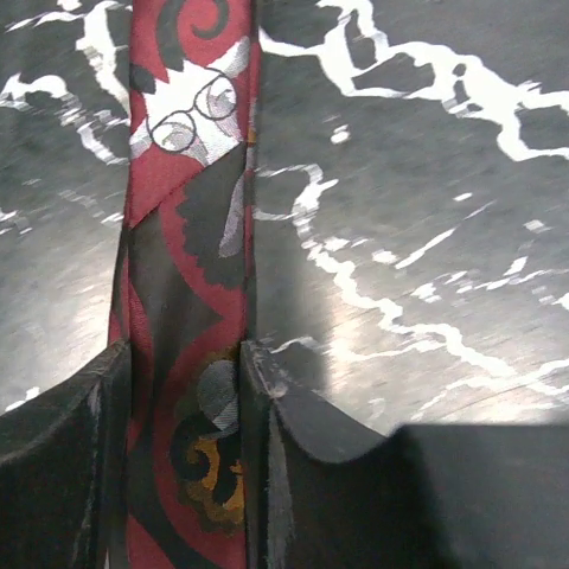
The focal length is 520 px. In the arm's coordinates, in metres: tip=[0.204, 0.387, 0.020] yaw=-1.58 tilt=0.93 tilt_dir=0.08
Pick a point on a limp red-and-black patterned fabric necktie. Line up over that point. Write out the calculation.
Limp red-and-black patterned fabric necktie: at (181, 277)
Where the gripper would land: (182, 350)
Gap right in the picture ≈ 0.001 m
Gap up in the picture ≈ 0.021 m
Picture right, in the arm's axes = (cos(yaw), sin(yaw)) = (cos(-1.58), sin(-1.58)) = (-0.009, -1.000)
Picture up, in the arm's axes = (-sin(yaw), cos(yaw)) = (1.000, -0.009)
Move = gap right × picture right + gap up × picture up = 0.001 × (-0.009, -1.000) + 0.021 × (1.000, -0.009) = (0.021, -0.001) m
New position = tip + move = (0.204, 0.387) + (0.021, -0.001) = (0.225, 0.386) m
Length of the move = √(0.021² + (-0.001)²) = 0.021 m
Already lined up (within 0.02 m)? 0.021 ≥ 0.02, so no
